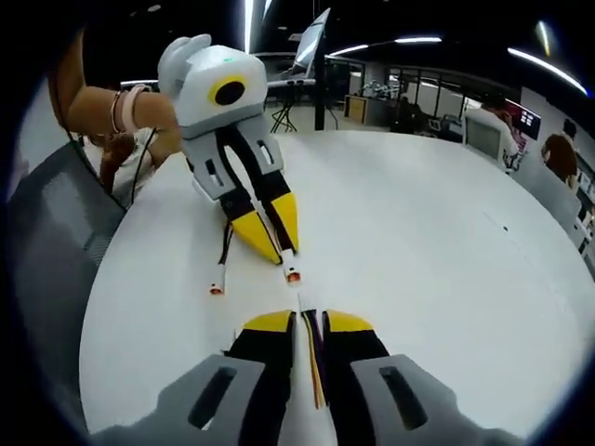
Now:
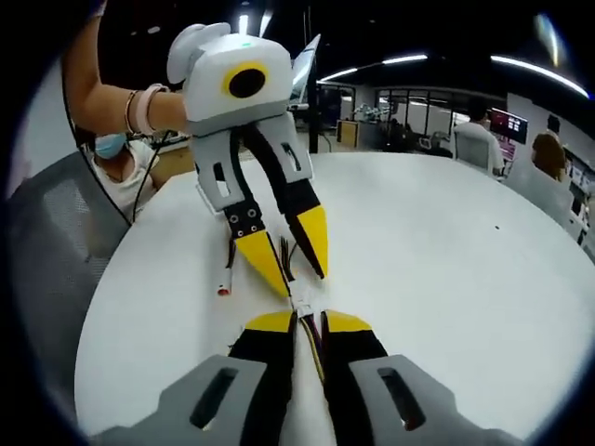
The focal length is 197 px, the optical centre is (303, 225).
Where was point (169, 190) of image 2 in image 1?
[167, 169]
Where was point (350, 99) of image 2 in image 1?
[359, 75]
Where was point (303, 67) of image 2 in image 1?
[311, 41]
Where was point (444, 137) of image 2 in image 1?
[454, 120]
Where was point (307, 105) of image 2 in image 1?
[313, 80]
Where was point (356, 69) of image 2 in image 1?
[367, 45]
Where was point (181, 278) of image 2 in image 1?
[176, 268]
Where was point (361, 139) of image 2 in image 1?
[368, 116]
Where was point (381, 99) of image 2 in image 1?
[391, 77]
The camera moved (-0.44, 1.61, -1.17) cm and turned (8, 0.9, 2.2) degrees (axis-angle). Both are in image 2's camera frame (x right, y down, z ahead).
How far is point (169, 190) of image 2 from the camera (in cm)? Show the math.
Same point in image 1: (167, 169)
Lens distortion: too large to triangulate
Estimated depth ≈ 36.8 cm
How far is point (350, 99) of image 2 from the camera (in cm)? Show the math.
Same point in image 1: (359, 75)
Lens distortion: too large to triangulate
Estimated depth ≈ 502.5 cm
